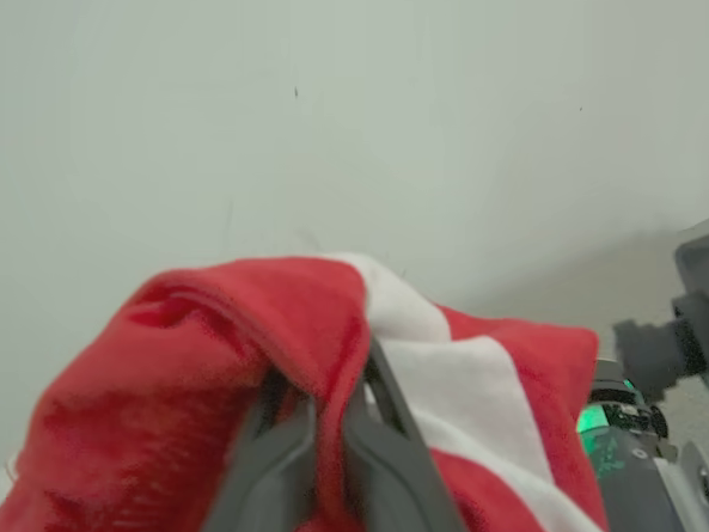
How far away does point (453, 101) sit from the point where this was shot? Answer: 0.767 meters
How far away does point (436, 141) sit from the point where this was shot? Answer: 0.769 meters
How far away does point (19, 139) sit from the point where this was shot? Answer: 0.440 meters
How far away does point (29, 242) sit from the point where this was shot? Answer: 0.466 meters
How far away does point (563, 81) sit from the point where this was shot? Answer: 0.918 meters
